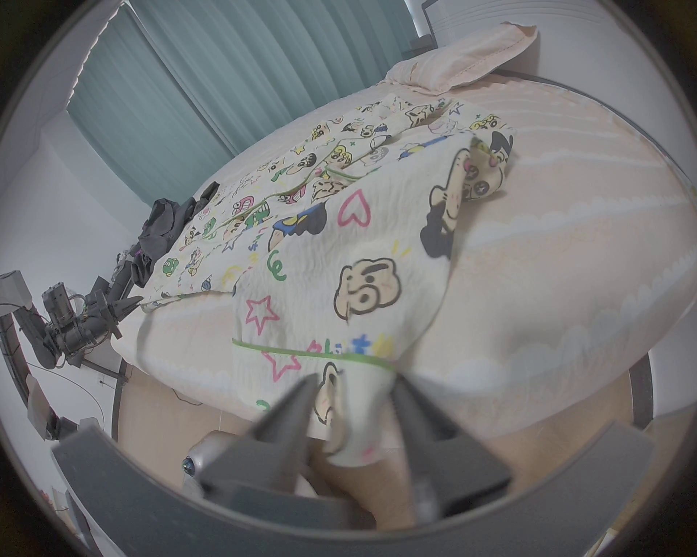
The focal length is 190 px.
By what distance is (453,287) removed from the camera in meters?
0.092

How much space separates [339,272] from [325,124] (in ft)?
1.142

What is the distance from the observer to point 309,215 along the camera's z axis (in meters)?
0.148

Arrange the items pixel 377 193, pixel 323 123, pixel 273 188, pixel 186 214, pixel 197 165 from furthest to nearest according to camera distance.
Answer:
1. pixel 197 165
2. pixel 186 214
3. pixel 323 123
4. pixel 273 188
5. pixel 377 193

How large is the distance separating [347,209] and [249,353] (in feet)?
0.409

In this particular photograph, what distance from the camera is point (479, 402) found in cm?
6.5

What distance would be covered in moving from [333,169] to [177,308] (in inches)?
10.45

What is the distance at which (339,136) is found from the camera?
0.268 metres

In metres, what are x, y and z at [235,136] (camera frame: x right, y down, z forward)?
(-0.972, -1.228, 1.229)

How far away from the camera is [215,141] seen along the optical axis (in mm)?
1222

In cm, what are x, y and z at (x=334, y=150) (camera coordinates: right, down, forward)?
(-1.8, -17.7, 22.8)

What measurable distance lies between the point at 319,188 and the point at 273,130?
5.468 ft

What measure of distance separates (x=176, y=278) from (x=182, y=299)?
95 mm

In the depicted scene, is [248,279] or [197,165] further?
[197,165]

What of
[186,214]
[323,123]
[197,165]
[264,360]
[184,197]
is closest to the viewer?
[264,360]

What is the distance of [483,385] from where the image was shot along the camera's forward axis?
66mm

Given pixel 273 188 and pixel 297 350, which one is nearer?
pixel 297 350

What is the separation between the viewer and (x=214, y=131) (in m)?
1.144

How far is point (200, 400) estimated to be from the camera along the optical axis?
0.152 metres

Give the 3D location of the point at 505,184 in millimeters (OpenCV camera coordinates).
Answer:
(122, -74, 109)

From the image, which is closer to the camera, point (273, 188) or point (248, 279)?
point (248, 279)

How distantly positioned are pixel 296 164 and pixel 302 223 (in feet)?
0.565

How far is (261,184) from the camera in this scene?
30.8 centimetres
